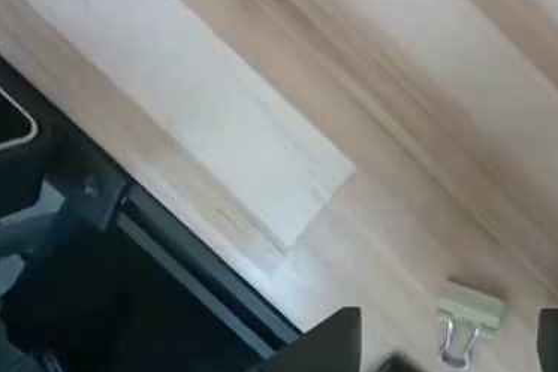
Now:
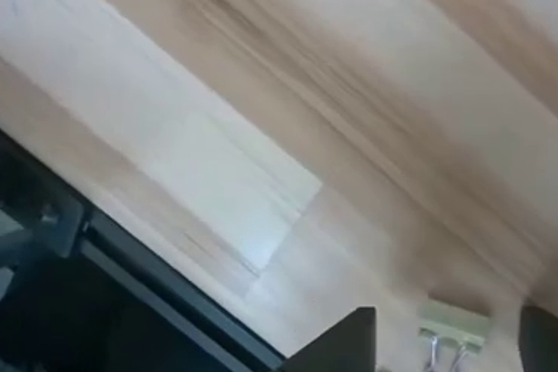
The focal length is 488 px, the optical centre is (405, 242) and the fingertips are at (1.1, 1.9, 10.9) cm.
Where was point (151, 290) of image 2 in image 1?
[181, 264]
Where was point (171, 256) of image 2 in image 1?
[203, 231]
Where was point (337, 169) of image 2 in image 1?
[369, 153]
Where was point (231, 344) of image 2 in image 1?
[253, 320]
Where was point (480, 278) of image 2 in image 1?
[497, 262]
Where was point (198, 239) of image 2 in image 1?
[232, 216]
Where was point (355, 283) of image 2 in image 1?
[376, 263]
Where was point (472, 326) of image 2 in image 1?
[487, 308]
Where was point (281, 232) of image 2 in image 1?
[312, 212]
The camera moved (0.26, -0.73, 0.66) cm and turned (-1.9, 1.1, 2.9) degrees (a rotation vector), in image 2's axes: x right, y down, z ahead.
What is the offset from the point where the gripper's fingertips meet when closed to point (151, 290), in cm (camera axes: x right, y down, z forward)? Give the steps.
Same point in image 1: (181, 264)
Lens distortion: small
Corrected for the turn = (181, 264) rotated by (1.9, -1.1, -2.9) degrees = (171, 260)
Shift in y = 260 - 290 = -30 px
Pixels from centre = 260 - 242 = 18 px
Depth = (focal length · move down - pixels from centre · move ahead) / shift = (488 · (-0.73) - 18 · 0.66) / (-30) = (-356.24 - 11.88) / (-30) = -368.12 / (-30) = 12.3 cm
Right of the camera = (x - centre x) · depth / focal length = (151 - 405) · 12.3 / 488 = -6.4 cm
Down from the camera = (y - centre y) · depth / focal length = (290 - 242) · 12.3 / 488 = 1.2 cm
Offset = (right, down, depth) - fingertips = (-6.4, 1.2, 12.3) - (1.1, 1.9, 10.9) = (-7.5, -0.7, 1.4) cm
Between the fingers? no
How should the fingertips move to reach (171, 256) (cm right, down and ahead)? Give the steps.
Same point in image 1: (203, 231)
Lens distortion: small
Corrected for the turn = (203, 231) rotated by (1.9, -1.1, -2.9) degrees = (191, 225)
Shift in y = 225 - 256 = -31 px
Pixels from centre = 225 - 242 = -17 px
Depth = (focal length · move down - pixels from centre · move ahead) / shift = (488 · (-0.73) - (-17) · 0.66) / (-31) = (-356.24 - (-11.22)) / (-31) = -345.02 / (-31) = 11.1 cm
Right of the camera = (x - centre x) · depth / focal length = (171 - 405) · 11.1 / 488 = -5.3 cm
Down from the camera = (y - centre y) · depth / focal length = (256 - 242) · 11.1 / 488 = 0.3 cm
Offset = (right, down, depth) - fingertips = (-5.3, 0.3, 11.1) - (1.1, 1.9, 10.9) = (-6.4, -1.6, 0.2) cm
Between the fingers? no
